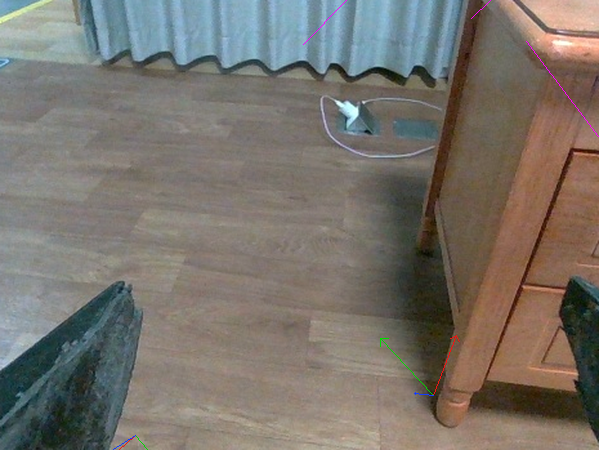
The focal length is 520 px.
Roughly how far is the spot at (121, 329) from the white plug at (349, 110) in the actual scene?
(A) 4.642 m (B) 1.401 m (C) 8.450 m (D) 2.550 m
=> (B) 1.401 m
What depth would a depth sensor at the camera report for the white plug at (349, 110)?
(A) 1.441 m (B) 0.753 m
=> (A) 1.441 m
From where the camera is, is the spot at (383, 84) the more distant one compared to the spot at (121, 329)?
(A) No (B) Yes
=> (B) Yes
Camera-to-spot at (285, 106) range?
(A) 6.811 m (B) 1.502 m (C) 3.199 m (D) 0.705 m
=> (B) 1.502 m
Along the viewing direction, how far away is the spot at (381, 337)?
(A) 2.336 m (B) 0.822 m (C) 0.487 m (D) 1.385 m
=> (B) 0.822 m
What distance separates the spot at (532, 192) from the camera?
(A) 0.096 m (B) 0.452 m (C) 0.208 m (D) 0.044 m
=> (B) 0.452 m
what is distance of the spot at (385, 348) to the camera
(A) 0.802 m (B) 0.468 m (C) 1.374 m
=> (A) 0.802 m
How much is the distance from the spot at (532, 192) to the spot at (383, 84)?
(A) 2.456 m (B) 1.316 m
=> (B) 1.316 m
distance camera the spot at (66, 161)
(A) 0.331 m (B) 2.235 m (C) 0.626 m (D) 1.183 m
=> (D) 1.183 m
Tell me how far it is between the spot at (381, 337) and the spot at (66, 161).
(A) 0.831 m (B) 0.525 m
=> (A) 0.831 m
